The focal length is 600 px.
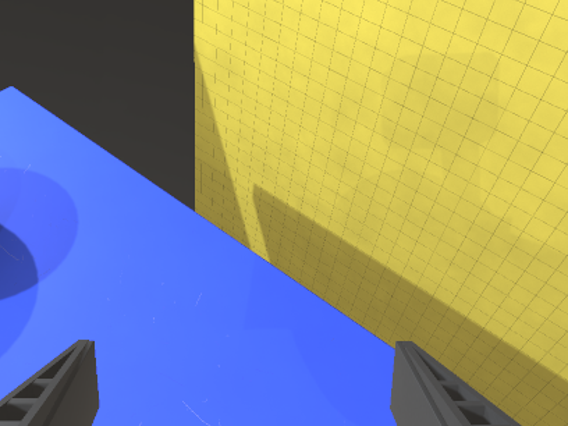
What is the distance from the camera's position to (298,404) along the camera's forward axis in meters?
0.362

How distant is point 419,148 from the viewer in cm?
62.9

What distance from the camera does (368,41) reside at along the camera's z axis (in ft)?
1.957

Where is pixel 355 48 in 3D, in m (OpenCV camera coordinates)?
(0.069, -0.162, 0.609)

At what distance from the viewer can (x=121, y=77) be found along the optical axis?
1.941 metres

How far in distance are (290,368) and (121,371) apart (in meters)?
0.107

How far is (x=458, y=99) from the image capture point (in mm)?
572

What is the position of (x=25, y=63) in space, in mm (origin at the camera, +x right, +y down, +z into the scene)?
(-854, -494, 1939)

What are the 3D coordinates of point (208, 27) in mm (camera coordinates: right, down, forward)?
(-91, -220, 720)

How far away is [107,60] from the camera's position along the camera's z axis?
1.994 metres

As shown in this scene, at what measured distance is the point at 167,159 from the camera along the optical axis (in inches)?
67.21

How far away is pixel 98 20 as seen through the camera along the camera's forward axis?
2.150 metres

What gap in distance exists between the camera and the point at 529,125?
0.545 m

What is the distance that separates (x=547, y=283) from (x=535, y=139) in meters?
0.162
